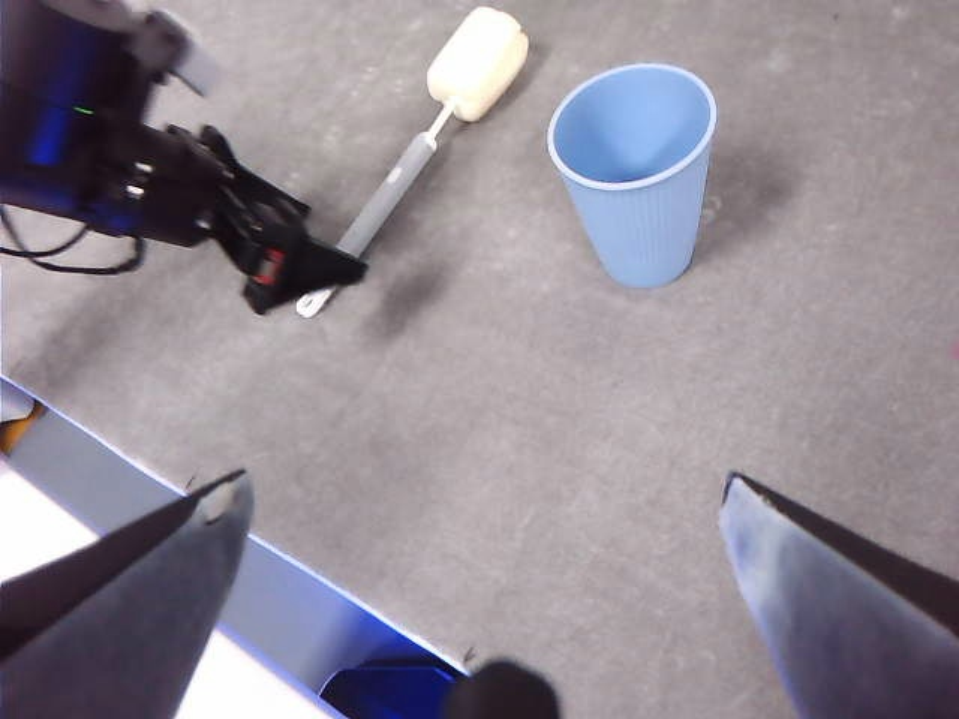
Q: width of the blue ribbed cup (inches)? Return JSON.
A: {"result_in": 3.0}
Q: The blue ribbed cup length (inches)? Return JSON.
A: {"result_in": 4.4}
